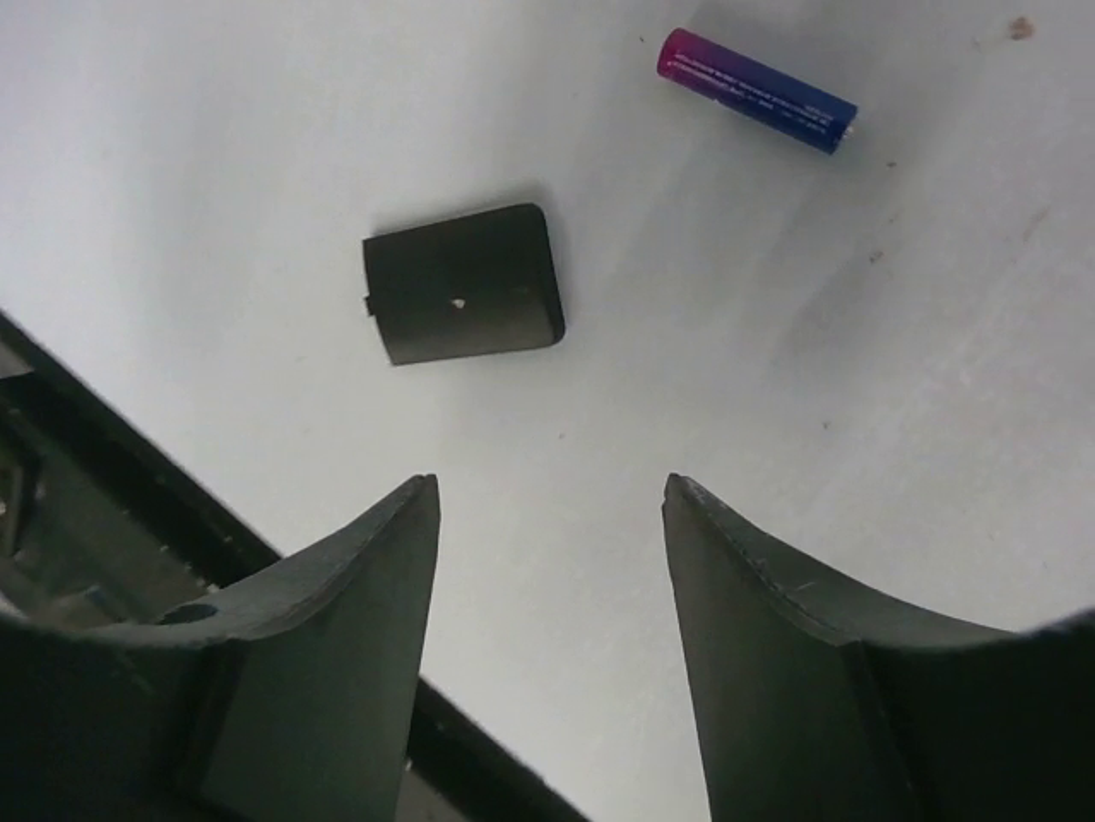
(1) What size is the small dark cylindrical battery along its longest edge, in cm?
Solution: 4.2
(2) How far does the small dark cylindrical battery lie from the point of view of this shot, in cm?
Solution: 14.0
